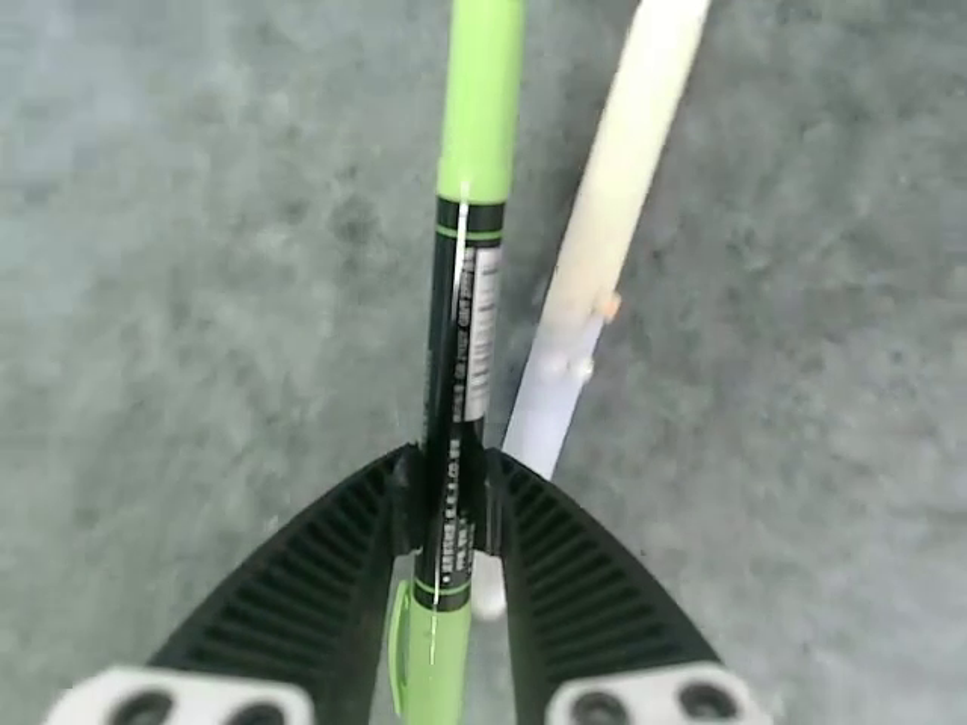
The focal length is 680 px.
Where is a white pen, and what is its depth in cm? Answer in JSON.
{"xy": [605, 257], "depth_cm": 13.3}
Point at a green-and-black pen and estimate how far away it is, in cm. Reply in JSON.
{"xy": [466, 364], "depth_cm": 11.6}
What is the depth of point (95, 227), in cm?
13.7
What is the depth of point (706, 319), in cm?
14.7
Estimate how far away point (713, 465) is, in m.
0.16
